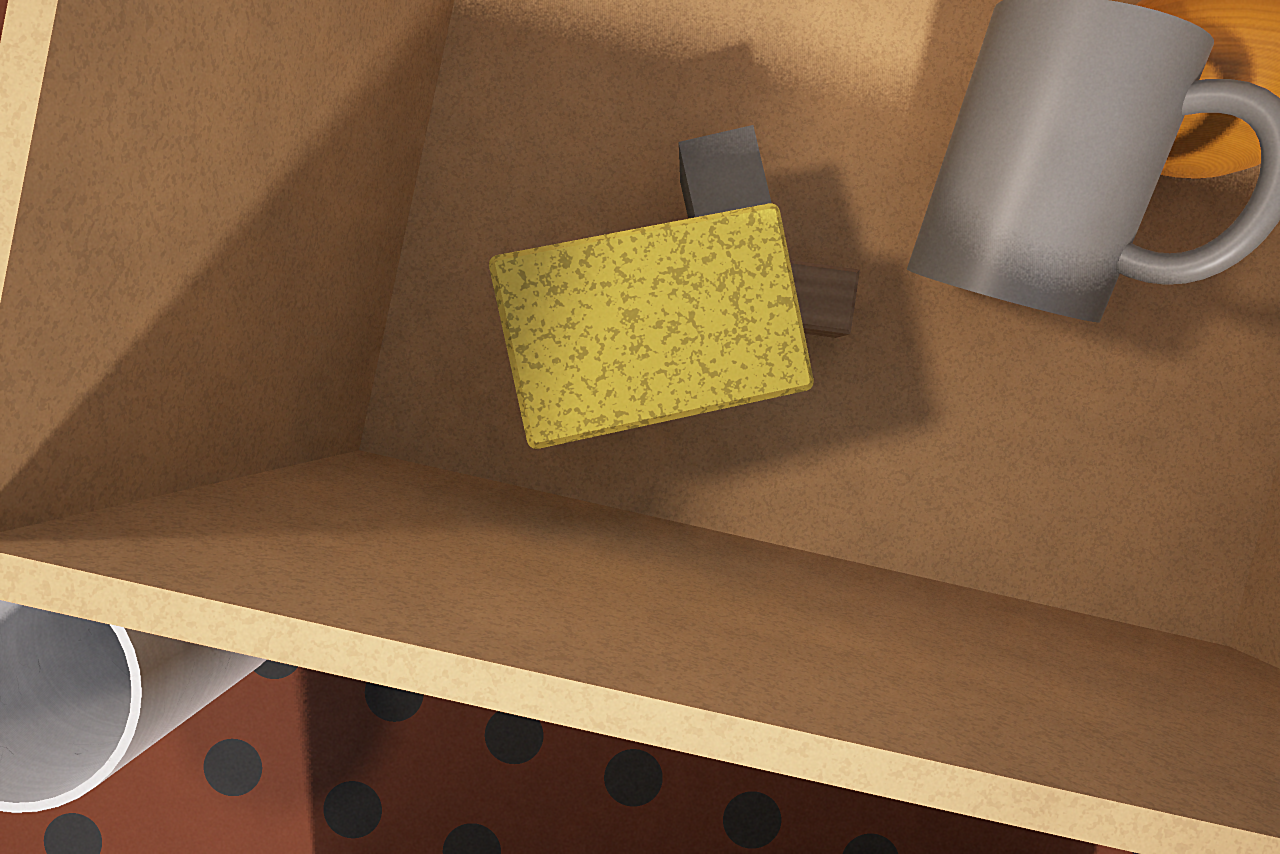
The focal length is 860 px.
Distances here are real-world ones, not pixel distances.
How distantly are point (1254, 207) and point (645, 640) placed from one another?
228 mm

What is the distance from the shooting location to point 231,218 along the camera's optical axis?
0.219 m

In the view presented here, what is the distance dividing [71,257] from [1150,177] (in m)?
0.296

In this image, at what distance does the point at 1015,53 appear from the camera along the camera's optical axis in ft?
0.893

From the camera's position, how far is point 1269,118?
255 mm

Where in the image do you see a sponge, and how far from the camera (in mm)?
(651, 324), 272 mm

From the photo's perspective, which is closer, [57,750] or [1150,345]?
[57,750]

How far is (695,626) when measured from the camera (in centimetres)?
20.6

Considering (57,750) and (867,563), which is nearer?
(57,750)

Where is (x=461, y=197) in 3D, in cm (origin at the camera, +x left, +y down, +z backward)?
(7.5, -9.7, -36.2)

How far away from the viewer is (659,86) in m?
0.360

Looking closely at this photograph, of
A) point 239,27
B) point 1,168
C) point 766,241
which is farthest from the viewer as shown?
point 766,241

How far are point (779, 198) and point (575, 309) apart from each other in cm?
13.6

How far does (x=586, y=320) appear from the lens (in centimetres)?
26.9

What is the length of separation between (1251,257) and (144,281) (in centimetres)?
40.8

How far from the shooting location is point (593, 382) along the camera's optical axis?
0.886 ft

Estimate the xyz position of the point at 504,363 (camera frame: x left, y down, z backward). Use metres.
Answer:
(0.058, -0.027, -0.365)

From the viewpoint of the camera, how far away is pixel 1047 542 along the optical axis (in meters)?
0.369
